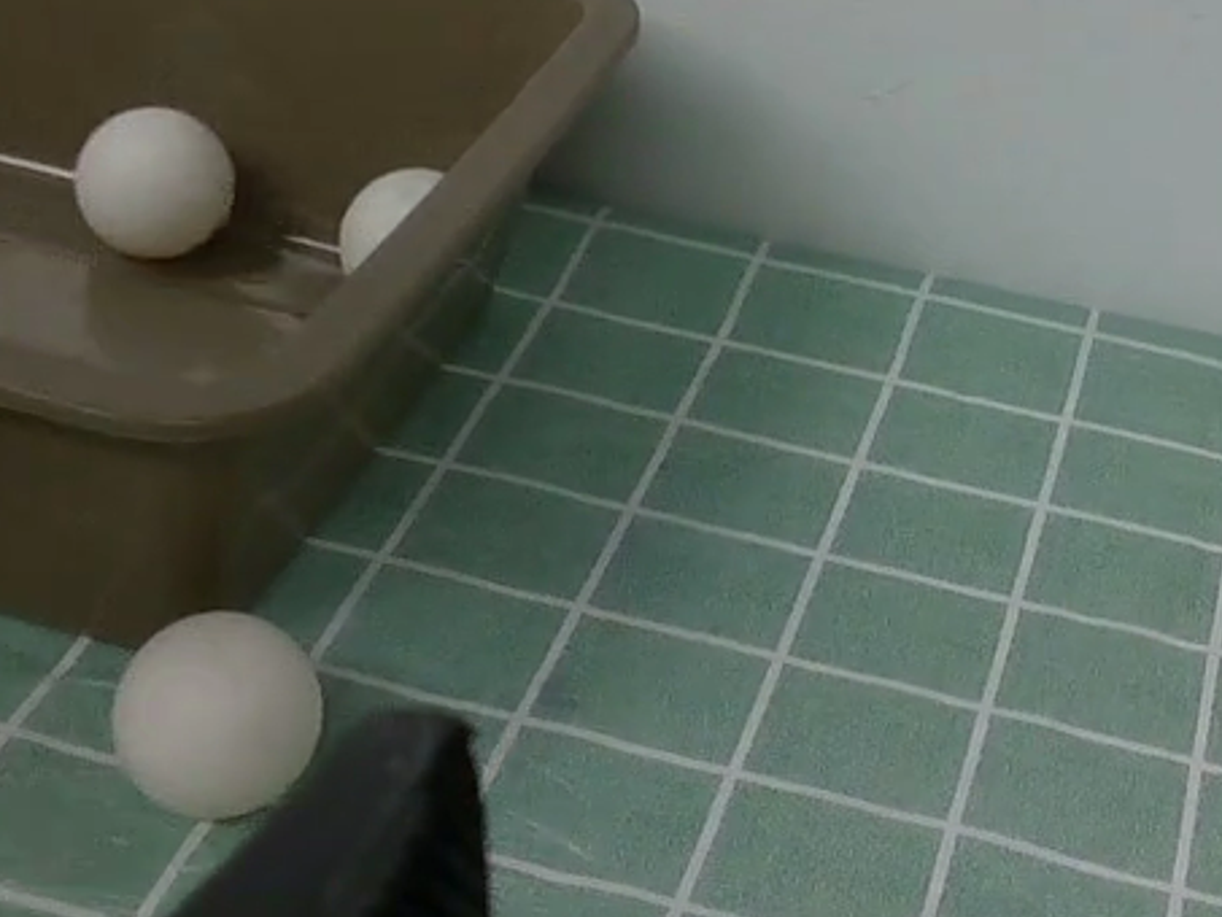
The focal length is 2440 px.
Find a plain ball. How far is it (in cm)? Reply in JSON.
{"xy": [214, 699], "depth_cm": 47.7}
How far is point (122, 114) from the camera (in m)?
0.68
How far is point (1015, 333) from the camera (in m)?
0.68
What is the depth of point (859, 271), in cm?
70.2
